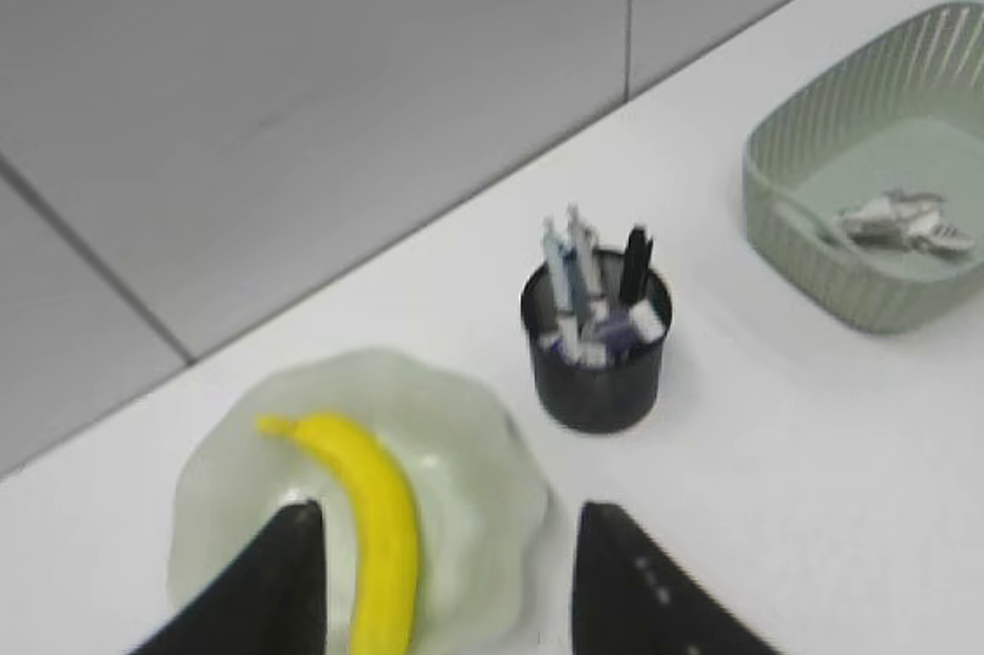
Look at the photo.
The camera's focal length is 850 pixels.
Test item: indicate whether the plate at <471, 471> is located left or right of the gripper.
Right for the plate at <471, 471>.
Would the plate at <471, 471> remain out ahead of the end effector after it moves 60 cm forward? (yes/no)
no
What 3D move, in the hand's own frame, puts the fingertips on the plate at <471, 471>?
The gripper should go 2.2 cm to the right, 19.1 cm down and 36.1 cm forward.
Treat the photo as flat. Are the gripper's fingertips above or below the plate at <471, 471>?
In the photo, the gripper's fingertips are below the plate at <471, 471>.
